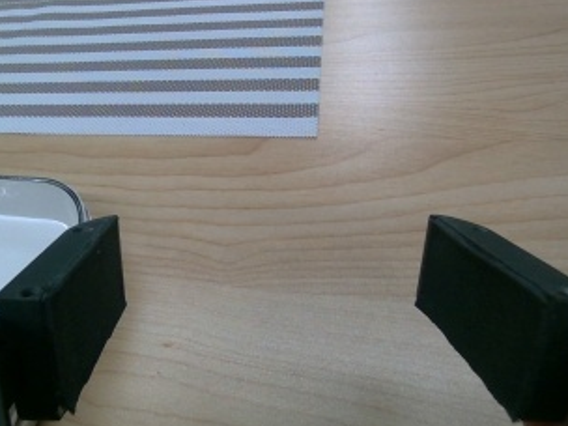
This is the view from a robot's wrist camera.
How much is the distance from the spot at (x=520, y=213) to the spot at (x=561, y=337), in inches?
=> Around 4.7 in.
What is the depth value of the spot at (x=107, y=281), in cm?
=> It's about 8.3 cm away.
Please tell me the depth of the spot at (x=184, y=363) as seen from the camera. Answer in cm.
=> The camera is 13.9 cm from the spot at (x=184, y=363).
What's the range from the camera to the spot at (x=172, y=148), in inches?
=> Maybe 8.1 in.
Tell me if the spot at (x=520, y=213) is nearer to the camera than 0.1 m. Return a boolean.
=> false
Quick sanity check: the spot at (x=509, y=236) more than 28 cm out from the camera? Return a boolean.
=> false
